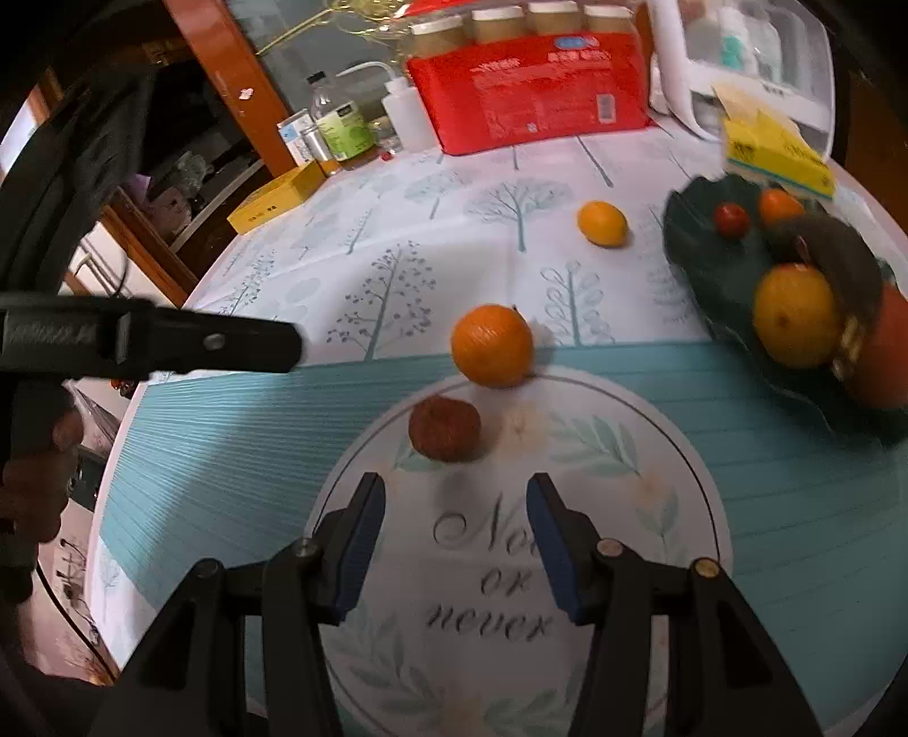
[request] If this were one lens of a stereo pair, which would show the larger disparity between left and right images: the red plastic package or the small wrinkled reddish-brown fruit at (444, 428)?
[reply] The small wrinkled reddish-brown fruit.
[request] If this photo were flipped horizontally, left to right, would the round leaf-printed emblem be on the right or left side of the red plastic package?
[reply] Left.
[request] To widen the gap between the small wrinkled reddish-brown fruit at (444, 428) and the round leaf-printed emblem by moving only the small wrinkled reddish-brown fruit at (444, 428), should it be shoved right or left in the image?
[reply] Left.
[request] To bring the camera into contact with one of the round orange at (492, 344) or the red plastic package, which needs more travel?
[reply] The red plastic package.
